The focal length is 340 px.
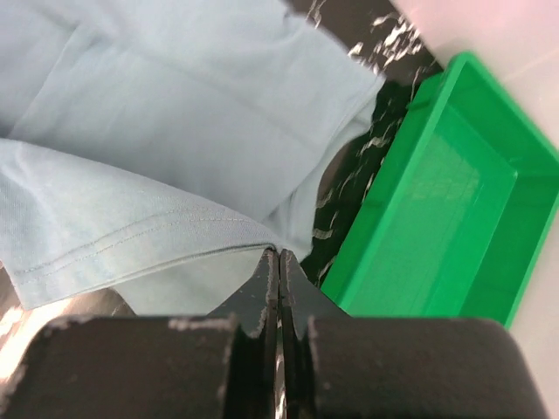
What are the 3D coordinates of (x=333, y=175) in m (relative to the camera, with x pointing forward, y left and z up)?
(0.368, -0.054, 0.041)

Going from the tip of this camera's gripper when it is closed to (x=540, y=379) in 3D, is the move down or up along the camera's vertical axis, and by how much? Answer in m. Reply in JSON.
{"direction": "down", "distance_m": 0.166}

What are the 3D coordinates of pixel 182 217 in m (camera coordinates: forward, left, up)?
(0.187, 0.055, -0.002)

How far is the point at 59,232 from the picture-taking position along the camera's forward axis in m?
0.21

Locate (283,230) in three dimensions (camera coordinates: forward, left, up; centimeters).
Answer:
(34.8, 0.0, -1.7)

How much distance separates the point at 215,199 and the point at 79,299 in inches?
5.49

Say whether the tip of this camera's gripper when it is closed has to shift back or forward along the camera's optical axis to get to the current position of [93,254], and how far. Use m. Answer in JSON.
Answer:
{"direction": "forward", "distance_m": 0.053}

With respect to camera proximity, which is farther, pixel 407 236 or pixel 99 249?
pixel 407 236

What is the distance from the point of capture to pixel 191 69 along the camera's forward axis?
0.983 ft

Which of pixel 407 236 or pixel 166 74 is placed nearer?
pixel 166 74

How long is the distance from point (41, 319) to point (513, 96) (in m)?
0.53

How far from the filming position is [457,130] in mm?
436

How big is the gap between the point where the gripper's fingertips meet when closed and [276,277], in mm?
39

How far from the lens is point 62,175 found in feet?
0.71

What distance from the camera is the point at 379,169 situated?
0.39 metres

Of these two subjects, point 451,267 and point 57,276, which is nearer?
point 57,276

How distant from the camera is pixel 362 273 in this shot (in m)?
0.32

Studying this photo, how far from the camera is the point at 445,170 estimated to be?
1.424 ft

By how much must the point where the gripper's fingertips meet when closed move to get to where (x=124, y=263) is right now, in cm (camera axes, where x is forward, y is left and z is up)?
(4.3, 8.8, -0.9)

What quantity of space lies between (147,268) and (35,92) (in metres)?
0.18

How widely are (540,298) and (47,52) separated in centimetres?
57.6

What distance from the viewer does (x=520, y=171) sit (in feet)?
1.58

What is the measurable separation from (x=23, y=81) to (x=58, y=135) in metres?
0.04

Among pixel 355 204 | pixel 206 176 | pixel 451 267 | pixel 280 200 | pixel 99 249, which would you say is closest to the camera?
pixel 99 249

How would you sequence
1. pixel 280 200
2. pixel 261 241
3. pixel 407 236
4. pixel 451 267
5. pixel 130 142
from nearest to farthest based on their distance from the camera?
pixel 261 241 < pixel 130 142 < pixel 280 200 < pixel 407 236 < pixel 451 267

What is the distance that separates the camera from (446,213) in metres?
0.44

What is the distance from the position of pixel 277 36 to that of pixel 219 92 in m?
0.08
